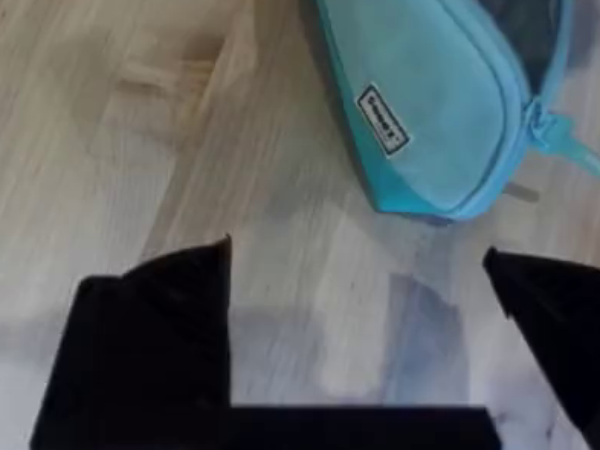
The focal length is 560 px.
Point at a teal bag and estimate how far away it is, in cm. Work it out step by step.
Pixel: (448, 52)
Edge pixels: (338, 83), (567, 46)
Span in the image = √((567 − 338)² + (83 − 46)²) = 232 px
Actual span ≈ 10.6 cm
Depth = focal length × actual span ÷ span in the image = 560 × 10.6 ÷ 232 = 25.6 cm
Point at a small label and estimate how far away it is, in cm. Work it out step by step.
Pixel: (390, 135)
Edge pixels: (362, 93), (400, 149)
Span in the image = √((400 − 362)² + (149 − 93)²) = 68 px
Actual span ≈ 3.4 cm
Depth = focal length × actual span ÷ span in the image = 560 × 3.4 ÷ 68 = 28.0 cm
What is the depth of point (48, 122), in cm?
29.6
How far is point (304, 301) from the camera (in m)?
0.29
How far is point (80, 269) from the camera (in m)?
0.28
